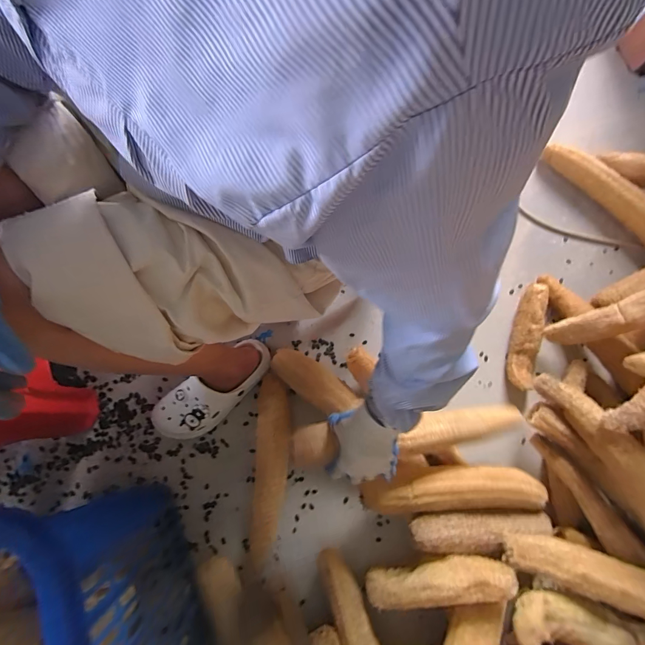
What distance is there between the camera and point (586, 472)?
628 millimetres

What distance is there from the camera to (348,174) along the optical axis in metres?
0.144

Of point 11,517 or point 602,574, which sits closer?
point 11,517

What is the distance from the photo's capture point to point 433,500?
1.954 feet

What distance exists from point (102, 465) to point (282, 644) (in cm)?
48.3

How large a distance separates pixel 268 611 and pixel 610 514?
0.634 metres

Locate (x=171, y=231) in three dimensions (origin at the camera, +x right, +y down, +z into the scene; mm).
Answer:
(-151, -91, 341)

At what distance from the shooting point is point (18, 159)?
12.81 inches

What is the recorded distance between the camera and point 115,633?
1.345 ft

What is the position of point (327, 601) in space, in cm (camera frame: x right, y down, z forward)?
(0.9, 52.6, 64.0)

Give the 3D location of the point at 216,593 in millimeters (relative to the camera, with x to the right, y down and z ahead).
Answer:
(-200, 510, 641)

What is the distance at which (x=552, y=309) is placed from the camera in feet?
2.541

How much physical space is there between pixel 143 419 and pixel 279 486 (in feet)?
1.068

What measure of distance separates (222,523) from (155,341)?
50.8 centimetres

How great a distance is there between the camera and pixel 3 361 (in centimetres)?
27.4

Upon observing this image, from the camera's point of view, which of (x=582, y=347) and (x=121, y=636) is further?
(x=582, y=347)

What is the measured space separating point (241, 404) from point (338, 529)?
0.323m

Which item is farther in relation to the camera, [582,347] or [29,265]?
[582,347]

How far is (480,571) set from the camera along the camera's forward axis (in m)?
0.545

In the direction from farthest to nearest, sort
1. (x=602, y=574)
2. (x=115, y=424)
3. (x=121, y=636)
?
(x=115, y=424) → (x=602, y=574) → (x=121, y=636)

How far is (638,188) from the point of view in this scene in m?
0.775

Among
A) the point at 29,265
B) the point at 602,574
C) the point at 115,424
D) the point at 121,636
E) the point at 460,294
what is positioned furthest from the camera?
the point at 115,424

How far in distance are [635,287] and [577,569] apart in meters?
0.581
